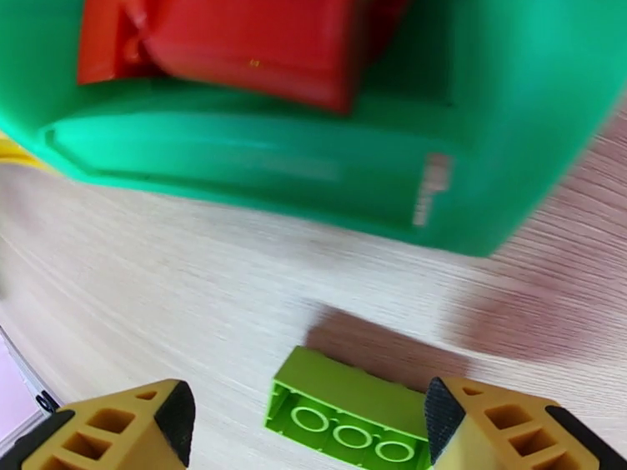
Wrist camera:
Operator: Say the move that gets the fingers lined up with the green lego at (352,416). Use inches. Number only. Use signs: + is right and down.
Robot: (0.5, 0.4)
